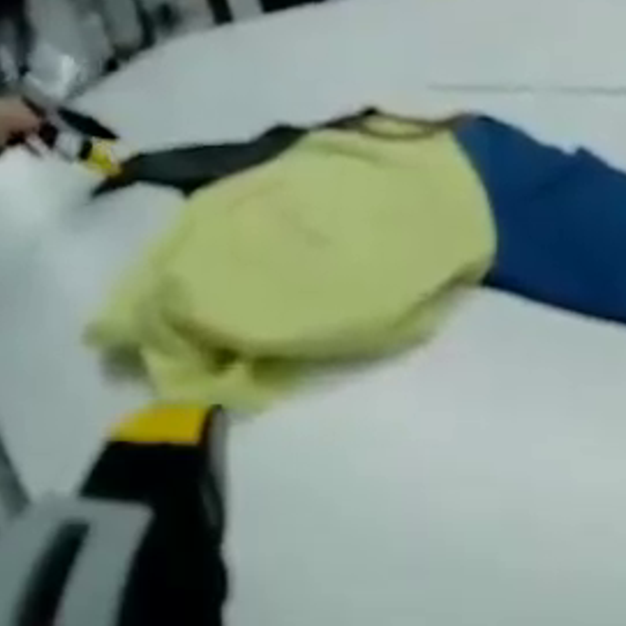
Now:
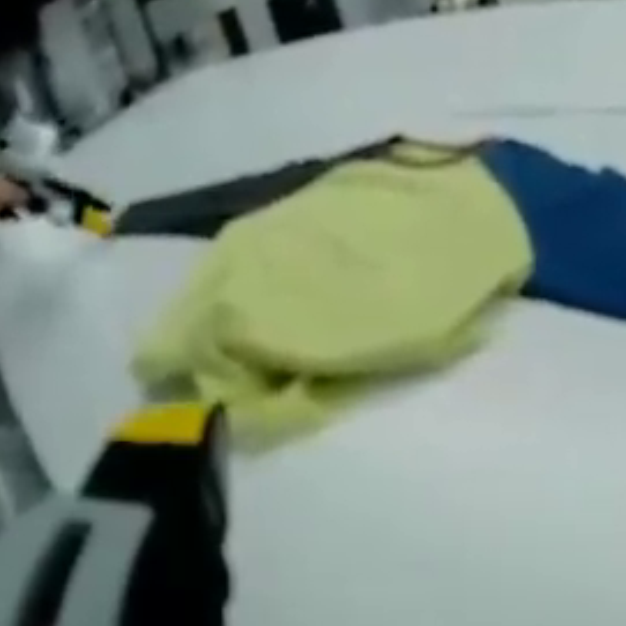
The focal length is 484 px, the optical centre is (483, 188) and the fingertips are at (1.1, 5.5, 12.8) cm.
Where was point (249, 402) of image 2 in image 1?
[194, 381]
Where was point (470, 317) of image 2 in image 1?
[425, 304]
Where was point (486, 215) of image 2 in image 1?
[453, 195]
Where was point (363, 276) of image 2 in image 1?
[322, 253]
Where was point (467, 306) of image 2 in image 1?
[424, 291]
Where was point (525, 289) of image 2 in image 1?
[486, 278]
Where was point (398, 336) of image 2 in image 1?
[350, 319]
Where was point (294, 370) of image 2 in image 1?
[238, 350]
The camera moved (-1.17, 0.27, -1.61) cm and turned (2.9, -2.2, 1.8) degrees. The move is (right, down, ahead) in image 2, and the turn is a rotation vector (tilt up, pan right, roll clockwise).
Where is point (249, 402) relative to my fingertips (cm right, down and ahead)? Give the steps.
Match in image 1: (194, 381)
Lens distortion: too large to triangulate
Depth ≈ 24.9 cm
Right of the camera ≈ -14.3 cm
Down from the camera ≈ 13.0 cm
From the fingertips = (right, down, depth) - fingertips = (-14.3, 13.0, 24.9) - (1.1, 5.5, 12.8) = (-15.4, 7.5, 12.1) cm
If I closed now, would that point be between the fingertips? no
